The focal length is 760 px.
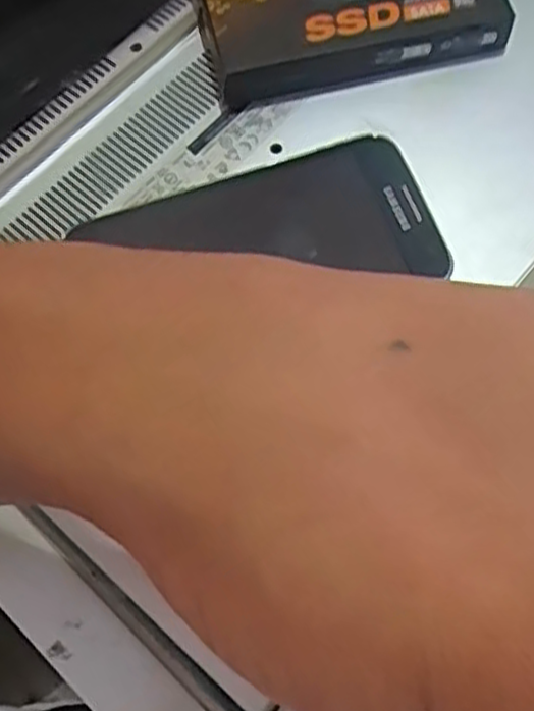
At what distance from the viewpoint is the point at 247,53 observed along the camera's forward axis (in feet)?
0.941

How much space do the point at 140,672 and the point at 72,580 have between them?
3.9cm

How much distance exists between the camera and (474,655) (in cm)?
8.1

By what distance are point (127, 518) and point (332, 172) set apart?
205mm

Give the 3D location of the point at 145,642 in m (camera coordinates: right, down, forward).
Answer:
(-0.040, 0.094, 0.253)

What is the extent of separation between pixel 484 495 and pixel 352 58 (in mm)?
241

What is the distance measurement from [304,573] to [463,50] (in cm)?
26.5

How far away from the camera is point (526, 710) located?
7.9 cm

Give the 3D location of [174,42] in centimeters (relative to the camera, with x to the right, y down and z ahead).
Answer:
(-3.8, -12.8, 30.9)

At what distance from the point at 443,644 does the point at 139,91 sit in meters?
0.267

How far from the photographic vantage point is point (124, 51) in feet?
1.002

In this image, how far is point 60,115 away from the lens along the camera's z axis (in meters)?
0.301

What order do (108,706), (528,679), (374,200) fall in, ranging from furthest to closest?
(374,200) → (108,706) → (528,679)

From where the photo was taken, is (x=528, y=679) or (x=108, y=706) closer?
(x=528, y=679)

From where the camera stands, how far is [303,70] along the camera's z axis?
291 mm

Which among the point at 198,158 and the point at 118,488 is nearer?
the point at 118,488

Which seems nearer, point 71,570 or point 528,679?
point 528,679

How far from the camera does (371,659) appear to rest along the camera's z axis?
8.6 cm

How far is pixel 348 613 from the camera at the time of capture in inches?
3.39

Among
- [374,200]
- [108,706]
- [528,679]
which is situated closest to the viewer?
[528,679]

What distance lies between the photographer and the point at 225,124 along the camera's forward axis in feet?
0.969

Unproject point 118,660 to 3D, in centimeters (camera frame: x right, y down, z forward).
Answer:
(-4.8, 10.0, 25.0)
